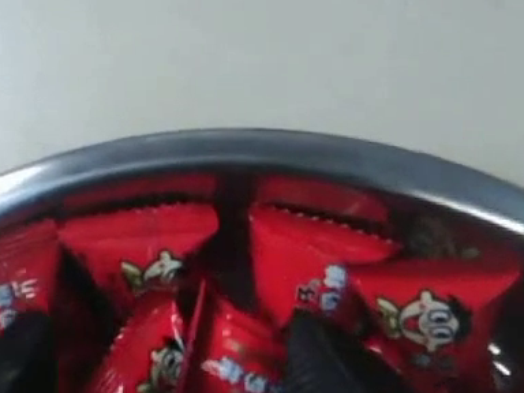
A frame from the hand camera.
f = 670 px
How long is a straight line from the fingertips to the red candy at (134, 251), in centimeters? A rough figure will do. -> About 2cm.
